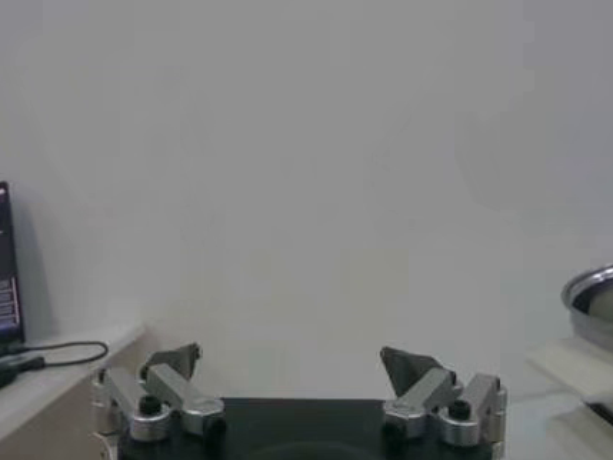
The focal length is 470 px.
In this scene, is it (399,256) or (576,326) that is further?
(399,256)

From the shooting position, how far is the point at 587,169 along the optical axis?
653 millimetres

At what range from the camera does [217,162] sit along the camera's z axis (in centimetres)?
69.1

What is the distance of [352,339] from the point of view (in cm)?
68.8

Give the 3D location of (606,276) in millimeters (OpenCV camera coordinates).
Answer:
(276, 43, 450)

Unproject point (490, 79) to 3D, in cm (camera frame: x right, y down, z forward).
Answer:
(24.9, -20.4, 65.7)

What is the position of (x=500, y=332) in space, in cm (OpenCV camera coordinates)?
(27.0, 14.3, 67.2)

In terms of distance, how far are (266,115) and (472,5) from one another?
315mm

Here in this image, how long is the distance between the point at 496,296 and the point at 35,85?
0.760 m

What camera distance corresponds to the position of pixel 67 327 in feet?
2.362

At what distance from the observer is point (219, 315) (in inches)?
27.60

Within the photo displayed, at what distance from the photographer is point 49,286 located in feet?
2.364

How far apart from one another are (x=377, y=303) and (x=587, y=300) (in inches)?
11.61

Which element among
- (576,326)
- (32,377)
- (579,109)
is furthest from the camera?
(579,109)

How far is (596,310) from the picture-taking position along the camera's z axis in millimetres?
432

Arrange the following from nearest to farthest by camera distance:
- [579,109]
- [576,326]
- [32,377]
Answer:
[576,326]
[32,377]
[579,109]

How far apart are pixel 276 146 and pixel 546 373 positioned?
46.2 centimetres

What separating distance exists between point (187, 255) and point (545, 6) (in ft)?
1.968

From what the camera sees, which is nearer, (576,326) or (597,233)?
(576,326)

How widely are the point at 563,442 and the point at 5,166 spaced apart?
806 millimetres

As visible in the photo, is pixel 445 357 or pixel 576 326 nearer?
pixel 576 326

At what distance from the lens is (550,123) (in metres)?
0.654

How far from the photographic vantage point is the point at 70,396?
28.73 inches
